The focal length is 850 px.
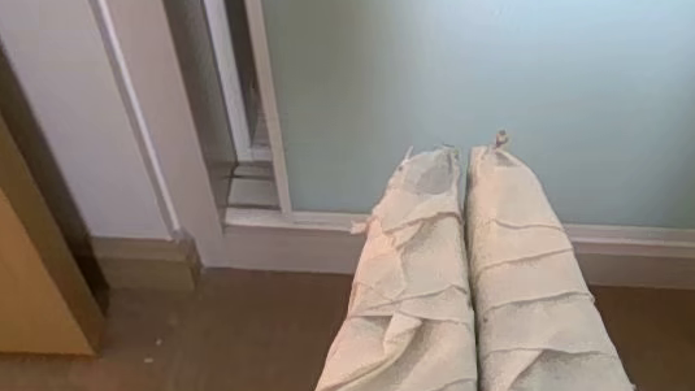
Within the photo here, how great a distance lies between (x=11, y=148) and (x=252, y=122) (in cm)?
32.3

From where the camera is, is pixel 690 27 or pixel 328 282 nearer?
pixel 690 27

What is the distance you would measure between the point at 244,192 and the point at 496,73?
1.023 feet

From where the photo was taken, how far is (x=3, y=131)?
0.60m

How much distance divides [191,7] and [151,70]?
0.07 meters

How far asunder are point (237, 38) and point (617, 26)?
0.33 metres

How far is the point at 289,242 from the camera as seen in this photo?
0.87 meters

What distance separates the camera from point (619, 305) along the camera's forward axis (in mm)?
867

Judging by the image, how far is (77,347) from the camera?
786 millimetres

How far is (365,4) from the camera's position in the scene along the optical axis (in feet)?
2.13

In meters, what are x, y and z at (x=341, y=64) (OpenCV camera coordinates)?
(-0.004, -0.107, 0.699)

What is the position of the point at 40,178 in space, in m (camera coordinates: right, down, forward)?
(-0.271, -0.015, 0.762)

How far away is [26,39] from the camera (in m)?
0.63

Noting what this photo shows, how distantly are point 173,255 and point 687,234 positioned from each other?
511 millimetres

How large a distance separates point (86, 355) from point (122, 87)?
292 mm

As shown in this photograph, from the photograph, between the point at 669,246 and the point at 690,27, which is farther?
the point at 669,246

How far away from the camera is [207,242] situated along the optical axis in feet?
2.84

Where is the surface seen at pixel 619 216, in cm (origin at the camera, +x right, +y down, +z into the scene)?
(26.9, 2.1, 83.1)

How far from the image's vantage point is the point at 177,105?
702 mm

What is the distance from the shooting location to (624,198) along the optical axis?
80.7 cm
